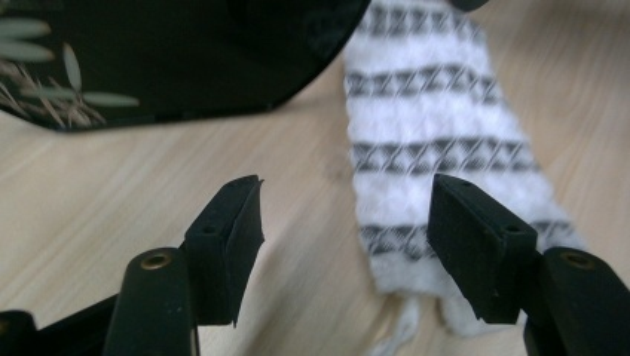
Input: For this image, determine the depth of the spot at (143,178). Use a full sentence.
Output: The estimated depth of the spot at (143,178) from the camera is 14.1 cm.
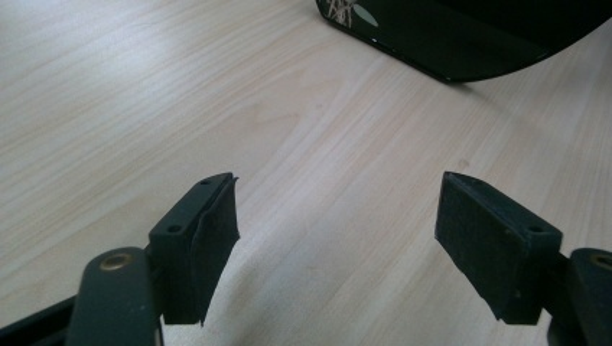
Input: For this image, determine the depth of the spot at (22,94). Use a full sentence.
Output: The estimated depth of the spot at (22,94) from the camera is 16.7 cm.
